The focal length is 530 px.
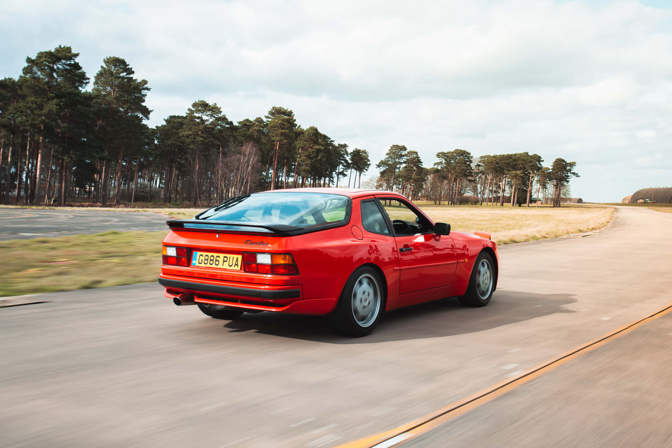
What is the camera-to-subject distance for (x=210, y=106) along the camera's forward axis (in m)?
76.5

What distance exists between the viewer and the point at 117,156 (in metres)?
67.6

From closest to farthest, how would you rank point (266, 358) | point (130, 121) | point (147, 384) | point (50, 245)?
point (147, 384)
point (266, 358)
point (50, 245)
point (130, 121)

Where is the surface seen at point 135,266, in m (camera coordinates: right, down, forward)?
(-3.77, 0.80, 9.87)

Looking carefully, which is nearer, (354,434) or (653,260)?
(354,434)

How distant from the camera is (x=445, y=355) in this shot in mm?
4531

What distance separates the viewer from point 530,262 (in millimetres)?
12516

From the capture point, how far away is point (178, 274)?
4984 mm

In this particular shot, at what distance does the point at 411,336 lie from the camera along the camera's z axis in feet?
17.1

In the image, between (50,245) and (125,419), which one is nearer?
(125,419)

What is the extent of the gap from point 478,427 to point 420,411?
1.22 ft

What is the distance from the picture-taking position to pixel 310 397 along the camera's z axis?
3.43m

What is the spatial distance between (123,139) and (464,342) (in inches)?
2551

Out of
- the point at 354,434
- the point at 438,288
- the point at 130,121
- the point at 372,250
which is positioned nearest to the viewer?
the point at 354,434

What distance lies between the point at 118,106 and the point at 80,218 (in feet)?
132

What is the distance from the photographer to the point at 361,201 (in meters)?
5.48

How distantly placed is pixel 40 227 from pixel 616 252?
18715 millimetres

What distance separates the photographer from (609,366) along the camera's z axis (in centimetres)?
430

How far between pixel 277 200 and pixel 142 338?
6.13ft

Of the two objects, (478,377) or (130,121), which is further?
(130,121)

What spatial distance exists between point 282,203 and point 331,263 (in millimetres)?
1031

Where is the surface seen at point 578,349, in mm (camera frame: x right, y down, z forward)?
(2218, 1150, 4820)

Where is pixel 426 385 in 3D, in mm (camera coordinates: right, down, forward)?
(642, 1145, 3721)
